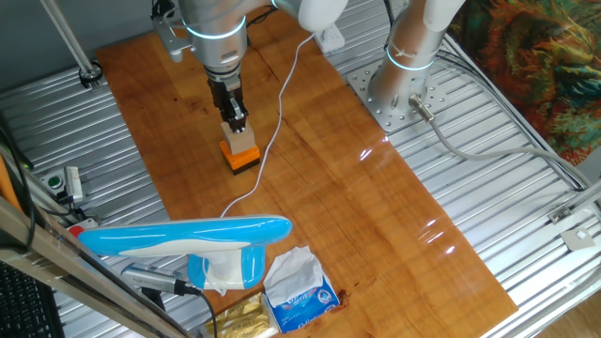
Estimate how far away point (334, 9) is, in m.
0.651
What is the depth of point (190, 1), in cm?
62.0
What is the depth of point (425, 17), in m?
0.930
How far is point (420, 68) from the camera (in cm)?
108.0
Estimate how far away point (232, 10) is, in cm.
65.2
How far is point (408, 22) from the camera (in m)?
0.978
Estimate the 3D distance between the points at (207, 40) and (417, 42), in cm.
52.8
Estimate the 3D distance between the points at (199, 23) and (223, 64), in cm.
9.6
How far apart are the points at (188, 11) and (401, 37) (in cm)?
55.8
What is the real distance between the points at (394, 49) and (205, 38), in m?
0.537
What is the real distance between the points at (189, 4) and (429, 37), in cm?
58.4
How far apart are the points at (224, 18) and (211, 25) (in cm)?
2.3
